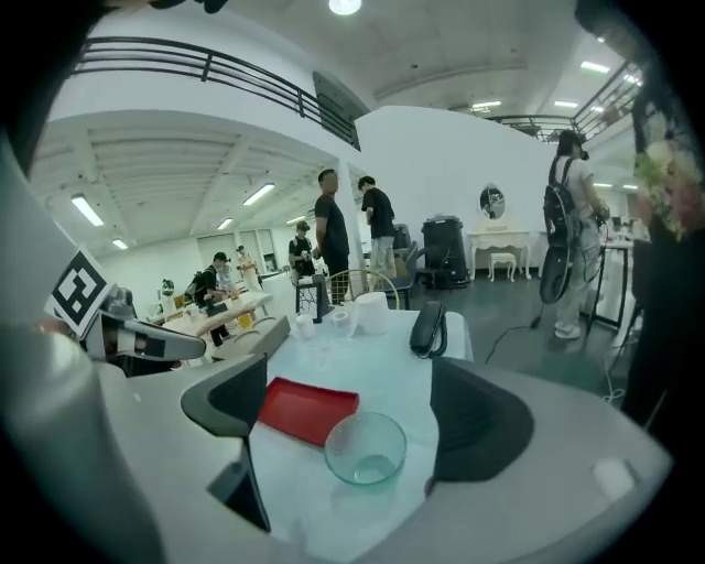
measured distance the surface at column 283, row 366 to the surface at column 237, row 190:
3.96 metres
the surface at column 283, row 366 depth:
0.38 metres
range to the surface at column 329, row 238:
1.42 metres
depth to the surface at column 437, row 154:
2.18 metres
